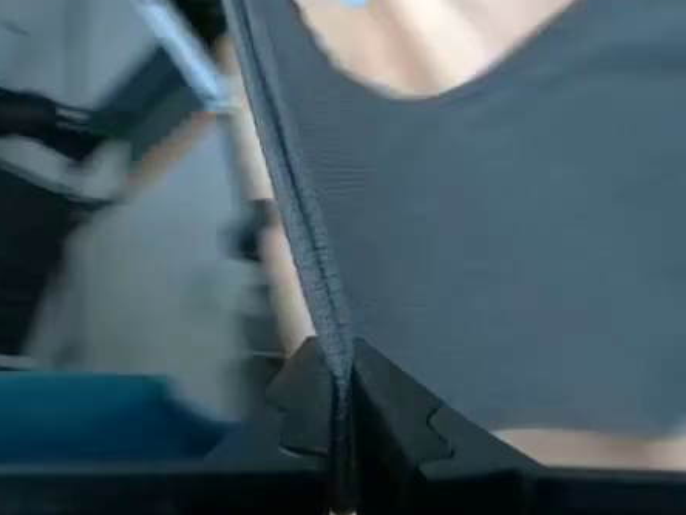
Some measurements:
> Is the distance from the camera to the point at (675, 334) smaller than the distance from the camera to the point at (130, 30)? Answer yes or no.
yes
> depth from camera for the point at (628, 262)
The depth is 28.5 cm.
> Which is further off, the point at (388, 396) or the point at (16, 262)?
The point at (16, 262), I'd say.
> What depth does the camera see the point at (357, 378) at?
8.5 cm or so.
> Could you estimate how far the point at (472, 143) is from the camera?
The depth is 35.0 cm.
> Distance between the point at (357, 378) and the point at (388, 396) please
Around 0.9 cm, point to point.
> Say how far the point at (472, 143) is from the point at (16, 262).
Close to 233.4 cm.
